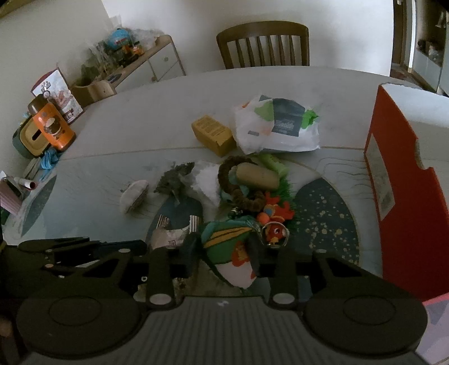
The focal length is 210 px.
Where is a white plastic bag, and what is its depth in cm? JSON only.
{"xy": [278, 126], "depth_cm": 24.3}
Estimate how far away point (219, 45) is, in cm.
91.6
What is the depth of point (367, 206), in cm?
19.7
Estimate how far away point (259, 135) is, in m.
0.24
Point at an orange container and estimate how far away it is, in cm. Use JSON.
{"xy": [53, 129], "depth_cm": 45.4}
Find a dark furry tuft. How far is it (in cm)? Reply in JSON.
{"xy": [175, 180], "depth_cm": 26.1}
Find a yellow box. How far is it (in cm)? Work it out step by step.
Position in the image: (213, 135)
Endpoints: (205, 147), (222, 124)
Size in the image = sqrt((222 - 205)^2 + (147 - 124)^2) = 29 px
Physical size ≈ 4.3 cm
Distance = focal length * physical size / size in the image = 210 * 4.3 / 29 = 31.1 cm
